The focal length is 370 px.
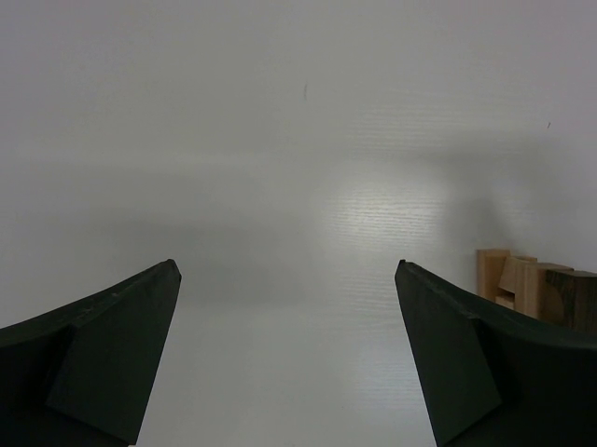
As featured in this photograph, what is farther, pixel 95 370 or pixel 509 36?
pixel 509 36

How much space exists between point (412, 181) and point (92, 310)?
305 millimetres

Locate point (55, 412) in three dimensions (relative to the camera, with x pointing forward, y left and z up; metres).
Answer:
(0.077, 0.052, -0.040)

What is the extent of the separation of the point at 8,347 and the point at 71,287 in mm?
327

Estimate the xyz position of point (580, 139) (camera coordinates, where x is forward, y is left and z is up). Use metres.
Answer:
(0.348, -0.268, 0.082)

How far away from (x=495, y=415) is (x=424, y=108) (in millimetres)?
317

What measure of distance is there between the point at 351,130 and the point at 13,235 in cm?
33.4

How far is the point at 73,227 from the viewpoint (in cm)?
34.2

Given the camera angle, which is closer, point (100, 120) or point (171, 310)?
point (171, 310)

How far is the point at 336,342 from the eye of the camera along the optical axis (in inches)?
13.83

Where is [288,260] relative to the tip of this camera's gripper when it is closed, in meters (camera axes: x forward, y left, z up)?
(0.198, 0.006, -0.016)

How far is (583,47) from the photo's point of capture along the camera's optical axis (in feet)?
1.130

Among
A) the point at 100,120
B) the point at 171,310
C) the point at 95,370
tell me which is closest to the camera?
the point at 95,370

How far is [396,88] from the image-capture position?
0.343 metres

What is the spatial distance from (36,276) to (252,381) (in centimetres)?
22.8

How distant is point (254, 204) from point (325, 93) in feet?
0.405

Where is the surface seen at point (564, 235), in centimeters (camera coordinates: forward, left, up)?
(35.1, -25.5, -1.1)

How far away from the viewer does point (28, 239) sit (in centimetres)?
34.2

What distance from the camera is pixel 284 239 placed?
346mm

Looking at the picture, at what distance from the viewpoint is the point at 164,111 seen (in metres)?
0.340

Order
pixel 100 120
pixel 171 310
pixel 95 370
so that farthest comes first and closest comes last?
pixel 100 120, pixel 171 310, pixel 95 370

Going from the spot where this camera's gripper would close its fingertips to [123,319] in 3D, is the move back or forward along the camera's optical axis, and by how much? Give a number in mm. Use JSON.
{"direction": "back", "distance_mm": 44}

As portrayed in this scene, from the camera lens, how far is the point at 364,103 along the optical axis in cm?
34.3

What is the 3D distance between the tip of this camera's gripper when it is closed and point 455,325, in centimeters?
7.3

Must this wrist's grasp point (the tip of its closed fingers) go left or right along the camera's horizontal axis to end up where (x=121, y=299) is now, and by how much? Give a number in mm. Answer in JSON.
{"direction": "left", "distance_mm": 45}

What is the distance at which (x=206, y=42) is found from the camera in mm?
339
